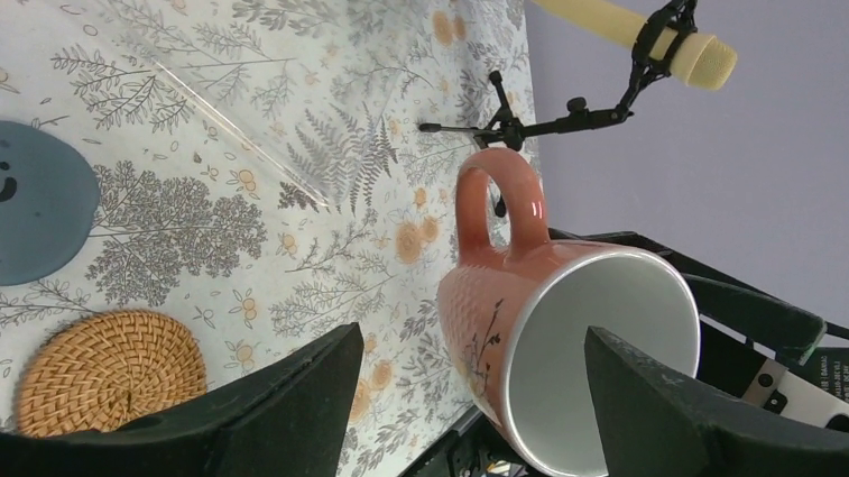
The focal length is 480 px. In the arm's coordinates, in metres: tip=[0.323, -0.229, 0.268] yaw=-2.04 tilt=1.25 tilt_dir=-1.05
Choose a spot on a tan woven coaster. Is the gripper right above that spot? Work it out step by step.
Tan woven coaster: pixel (117, 369)
Going straight down, the gripper lands at: (470, 335)
Gap right in the picture ≈ 0.006 m, after correcting for the viewing angle (in raw pixels, the point is left of the landing spot)
Gap up in the picture ≈ -0.033 m
Picture right, in the arm's axes = (cos(yaw), sin(yaw)) = (cos(-2.04), sin(-2.04)) = (-0.452, -0.892)
Picture up, in the arm's axes = (-sin(yaw), cos(yaw)) = (0.892, -0.452)
Move = gap right × picture right + gap up × picture up = 0.006 × (-0.452, -0.892) + (-0.033) × (0.892, -0.452) = (-0.032, 0.010) m
New position = tip + move = (0.323, -0.229) + (-0.032, 0.010) = (0.291, -0.219) m
Length of the move = √((-0.032)² + 0.010²) = 0.034 m
Lined up (within 0.02 m)? 0.034 ≥ 0.02, so no
